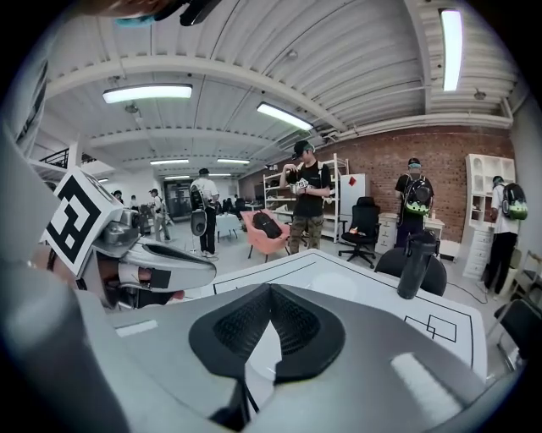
Give me the range from the camera to the point at (302, 178). Report lengths in cm.
136 centimetres.
Determine whether the point at (311, 216) is located at a distance greater than 300 centimetres from the camera. Reply YES or NO.
NO.
From this vantage point, how far off is the point at (278, 214)? Report lengths in cm.
488 centimetres.
Please report the distance between the lens and the point at (347, 115). Report lengths in cm.
201 centimetres.
Which one is deeper in the image, the point at (240, 205) or the point at (216, 160)?
The point at (240, 205).
Distance of the point at (228, 183) from the lens? Report lengths in cm.
594 centimetres.
Calculate the distance from the point at (311, 216) to the point at (240, 205). Report lengths in cm.
469 centimetres.
Please compute the straight-line distance between the point at (302, 178) and the point at (216, 160). Report lengths in cm.
440 centimetres.
